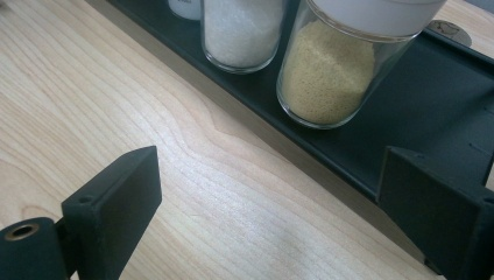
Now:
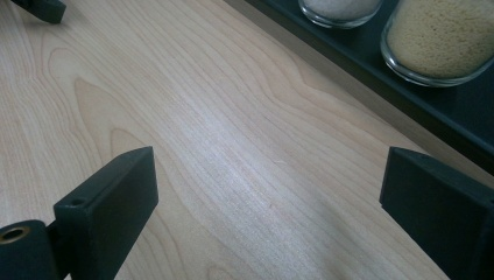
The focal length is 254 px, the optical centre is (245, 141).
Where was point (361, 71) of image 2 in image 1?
[262, 118]
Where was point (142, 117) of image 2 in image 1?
[57, 188]
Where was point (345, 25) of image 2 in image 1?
[246, 71]
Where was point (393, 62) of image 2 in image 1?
[287, 109]
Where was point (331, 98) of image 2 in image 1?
[240, 142]
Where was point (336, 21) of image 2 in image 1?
[237, 69]
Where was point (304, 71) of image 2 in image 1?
[215, 116]
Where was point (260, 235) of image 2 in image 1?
out of view
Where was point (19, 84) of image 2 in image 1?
out of view
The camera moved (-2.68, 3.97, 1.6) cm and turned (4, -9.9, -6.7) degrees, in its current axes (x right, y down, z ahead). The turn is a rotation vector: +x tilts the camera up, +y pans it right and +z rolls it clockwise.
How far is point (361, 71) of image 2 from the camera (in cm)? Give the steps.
Same point in image 1: (262, 118)
Lens distortion: small
Corrected for the turn = (262, 118) rotated by (-4, 9.9, 6.7) degrees = (308, 140)
Parallax in y = 140 - 71 = 69 px
Pixels from centre = 140 - 141 = -1 px
Depth = (focal length * move down - pixels from centre * move ahead) / parallax = (254 * 3.97 - (-1) * 1.6) / 69 = (1008.38 - (-1.6)) / 69 = 1009.98 / 69 = 14.6 cm
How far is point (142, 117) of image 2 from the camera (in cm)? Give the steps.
Same point in image 1: (57, 188)
Lens distortion: small
Corrected for the turn = (57, 188) rotated by (-4, 9.9, 6.7) degrees = (111, 183)
Parallax in y = 183 - 117 = 66 px
Pixels from centre = 183 - 141 = 42 px
Depth = (focal length * move down - pixels from centre * move ahead) / parallax = (254 * 3.97 - 42 * 1.6) / 66 = (1008.38 - 67.2) / 66 = 941.18 / 66 = 14.3 cm
